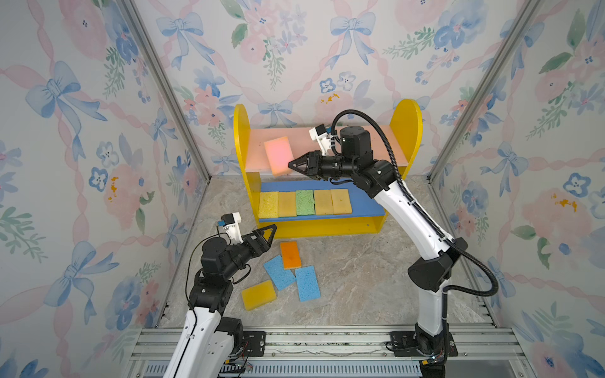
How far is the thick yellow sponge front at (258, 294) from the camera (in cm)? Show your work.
Physical size ≈ 11.9 cm
Endpoints: (242, 300), (274, 289)
Size in pixels = √((274 − 242)² + (300 − 289)²) = 34 px
Focal length ≈ 240 px
Depth = focal length × physical size ÷ size in pixels = 240 × 11.9 ÷ 34 = 84.0 cm
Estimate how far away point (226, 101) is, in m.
0.958
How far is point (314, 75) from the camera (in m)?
0.888
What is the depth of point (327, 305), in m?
0.833
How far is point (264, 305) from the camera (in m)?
0.832
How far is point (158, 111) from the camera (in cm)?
87.4
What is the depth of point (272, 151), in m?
0.669
